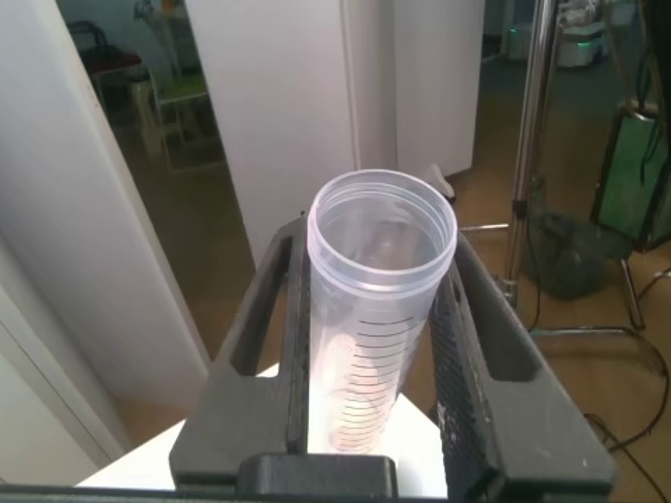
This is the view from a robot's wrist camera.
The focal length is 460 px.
**dist pixel (599, 88) to pixel (208, 46) (m)? Format: JSON**
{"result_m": 2.56}

**Guess how far pixel (178, 343) is from the lens. Use m. Format: JSON**
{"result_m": 1.09}

**I want to know how far pixel (594, 168) is from pixel (250, 27). Use m. Format: JSON**
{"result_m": 1.69}

**depth from camera for pixel (594, 168)
Use m. Format: JSON**
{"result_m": 2.07}

**closest to cam between pixel (250, 27) and pixel (132, 48)? Format: JSON**
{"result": "pixel (250, 27)"}

**For pixel (208, 46) and pixel (625, 168), which is farther from the camera? Format: JSON**
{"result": "pixel (625, 168)"}

**Please tell me the depth of pixel (599, 88) as seen from the camera. Use m. Format: JSON**
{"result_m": 2.76}

